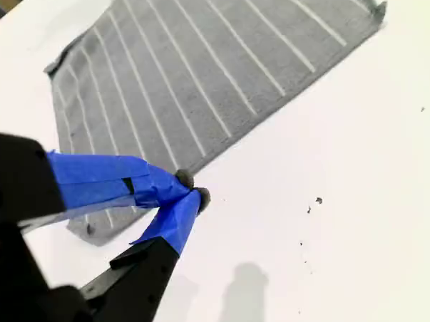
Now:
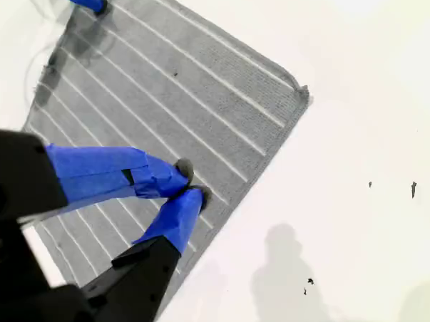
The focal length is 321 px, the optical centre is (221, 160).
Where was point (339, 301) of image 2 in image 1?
[350, 228]
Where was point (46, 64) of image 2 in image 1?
out of view
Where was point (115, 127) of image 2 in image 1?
[168, 35]
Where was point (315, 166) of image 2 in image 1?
[368, 87]
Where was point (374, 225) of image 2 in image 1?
[419, 152]
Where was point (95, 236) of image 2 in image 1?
[109, 132]
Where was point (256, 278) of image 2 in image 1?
[261, 192]
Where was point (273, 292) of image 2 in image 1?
[276, 208]
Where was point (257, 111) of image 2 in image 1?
[322, 29]
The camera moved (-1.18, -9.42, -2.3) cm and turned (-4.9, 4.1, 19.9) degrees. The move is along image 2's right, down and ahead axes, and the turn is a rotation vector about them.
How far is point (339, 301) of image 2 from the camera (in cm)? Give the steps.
In image 1: (350, 228)
Lens distortion: small
With the camera's turn undone = (350, 228) rotated by (4.9, -4.1, -19.9) degrees = (334, 157)
Disparity in y = 157 − 301 = -144 px
Pixels from centre = 157 − 160 = -3 px
Depth = (focal length × move down − pixels from centre × move ahead) / disparity = (321 × (-9.42) − (-3) × (-2.3)) / (-144) = (-3023.82 − 6.9) / (-144) = -3030.72 / (-144) = 21.0 cm
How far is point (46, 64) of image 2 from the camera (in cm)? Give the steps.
In image 1: out of view, so can't triangulate
Depth by eye ≈ 43.3 cm
